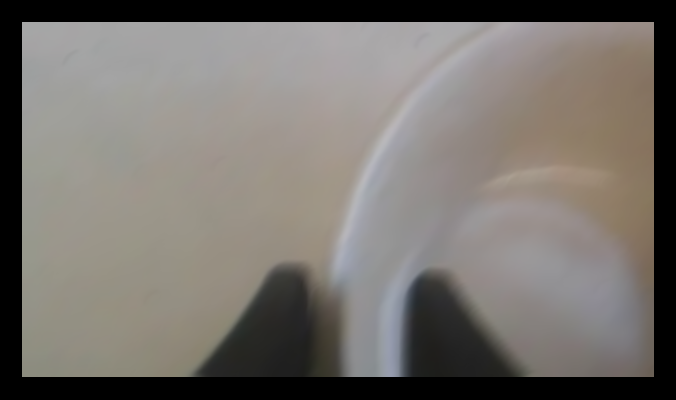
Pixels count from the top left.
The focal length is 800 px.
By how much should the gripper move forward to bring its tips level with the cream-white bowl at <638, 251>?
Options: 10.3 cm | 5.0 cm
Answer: 5.0 cm
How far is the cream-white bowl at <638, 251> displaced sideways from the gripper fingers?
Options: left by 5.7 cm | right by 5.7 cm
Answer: right by 5.7 cm
